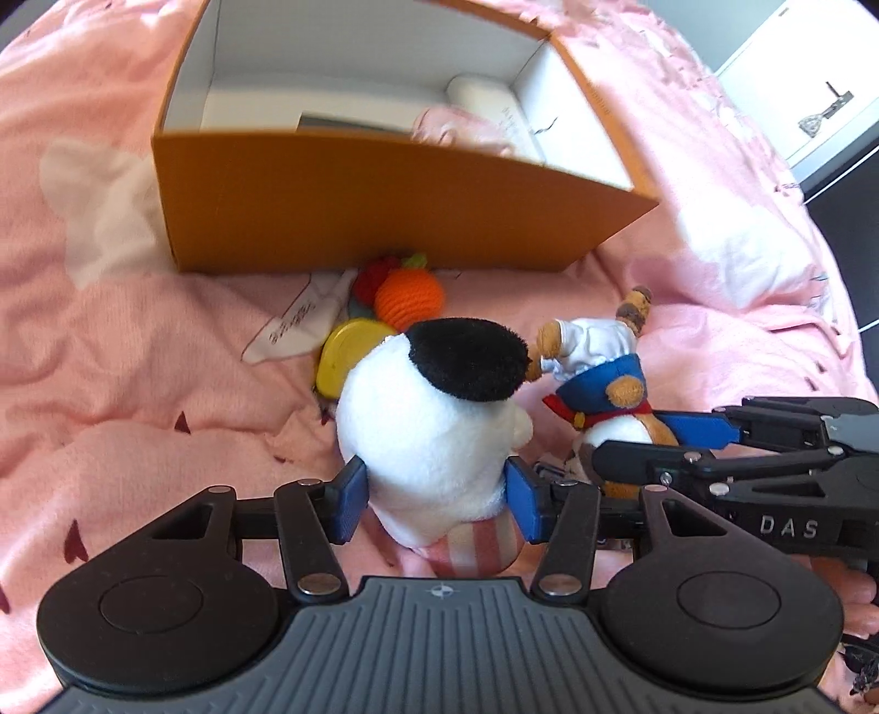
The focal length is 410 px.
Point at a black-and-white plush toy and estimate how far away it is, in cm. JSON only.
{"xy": [428, 415], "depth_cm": 13.0}
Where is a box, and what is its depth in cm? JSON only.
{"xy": [270, 182], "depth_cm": 15.6}
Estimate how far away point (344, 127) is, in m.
0.213
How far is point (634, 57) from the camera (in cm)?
57.6
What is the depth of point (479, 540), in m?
0.137
